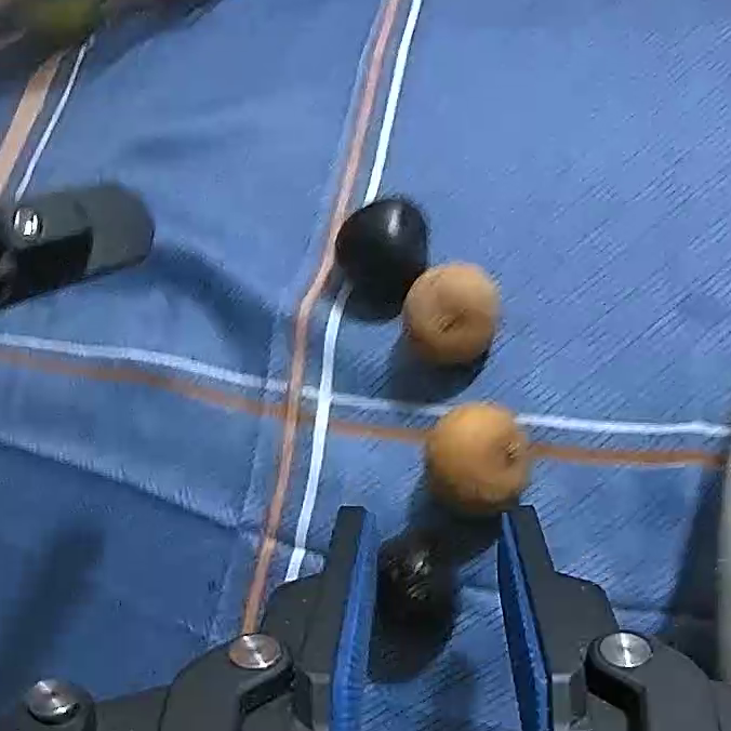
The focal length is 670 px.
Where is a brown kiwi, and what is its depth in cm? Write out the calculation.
Position in the image: (453, 303)
Endpoints: (450, 263), (450, 364)
Apparent size = 364 − 263 = 101 px
Actual size ≈ 2.6 cm
Distance from the camera = focal length × actual size / apparent size = 670 × 2.6 / 101 = 17.2 cm
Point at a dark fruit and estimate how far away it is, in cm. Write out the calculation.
Position in the image: (381, 240)
Endpoints: (354, 287), (413, 205)
Apparent size = √((413 − 354)² + (287 − 205)²) = 101 px
Actual size ≈ 2.9 cm
Distance from the camera = focal length × actual size / apparent size = 670 × 2.9 / 101 = 19.2 cm
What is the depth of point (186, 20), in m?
0.28
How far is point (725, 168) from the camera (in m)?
0.17
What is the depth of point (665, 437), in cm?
15.5
